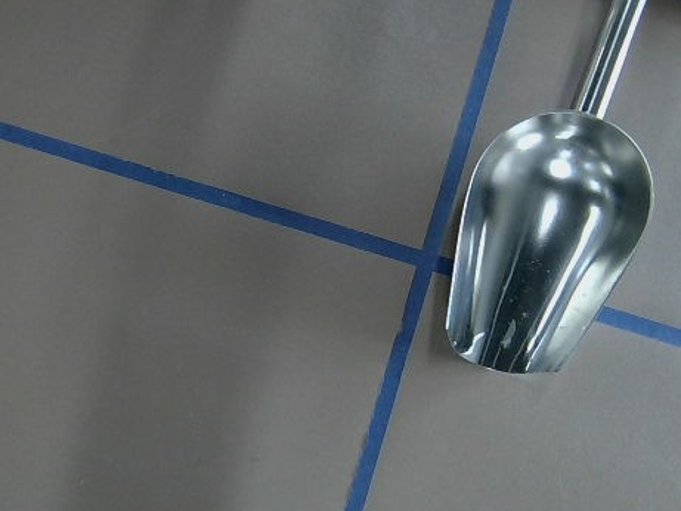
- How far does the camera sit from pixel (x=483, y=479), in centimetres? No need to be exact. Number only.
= 40
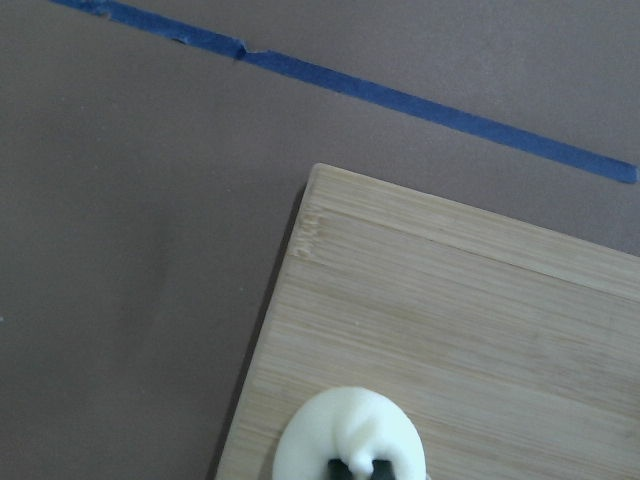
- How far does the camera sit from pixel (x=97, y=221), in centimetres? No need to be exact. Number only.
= 20
